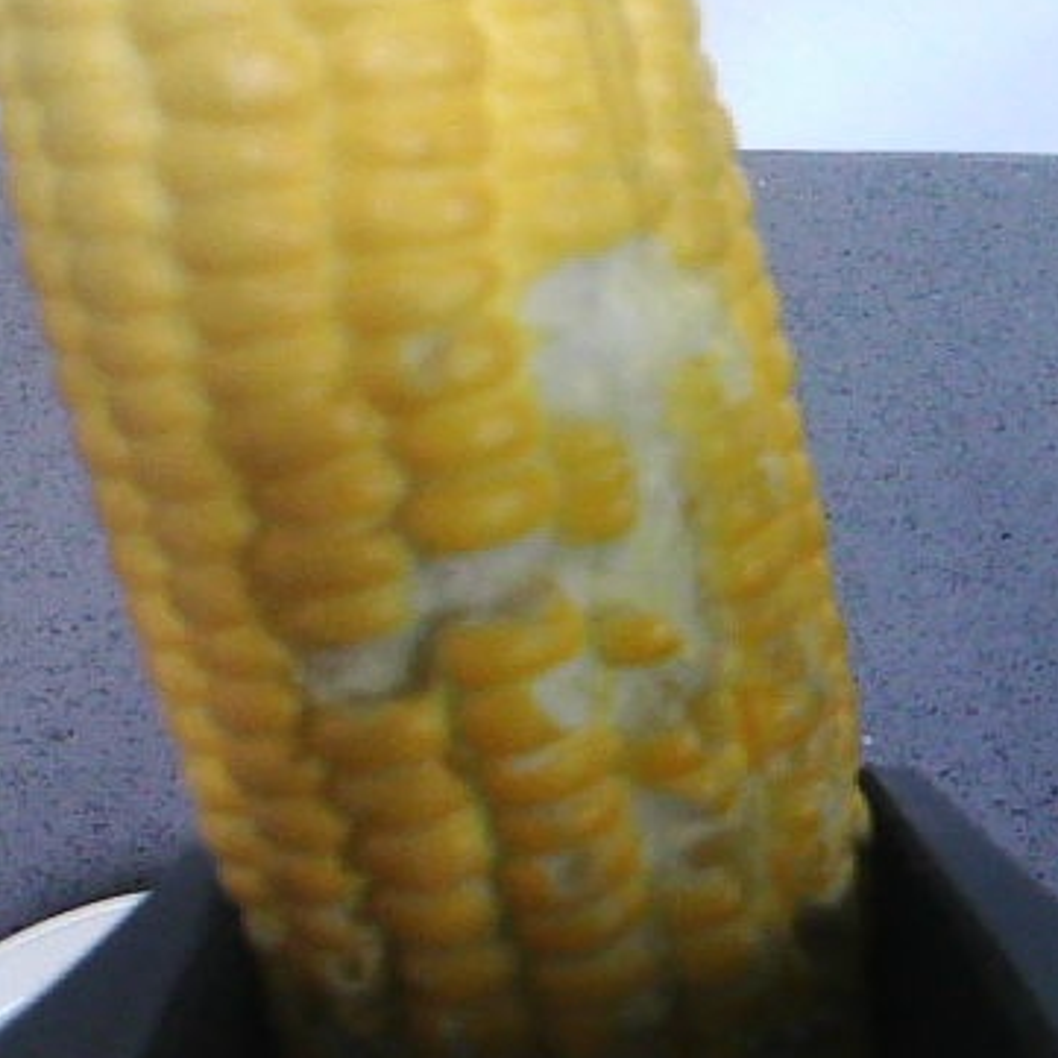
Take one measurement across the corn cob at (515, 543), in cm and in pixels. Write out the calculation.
Physical size ≈ 4.2 cm
Edge pixels: (142, 637), (810, 470)
Size in pixels = sqrt((810 - 142)^2 + (637 - 470)^2) = 689 px
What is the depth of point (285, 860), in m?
0.088
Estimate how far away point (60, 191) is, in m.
0.076
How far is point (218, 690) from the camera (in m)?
0.084
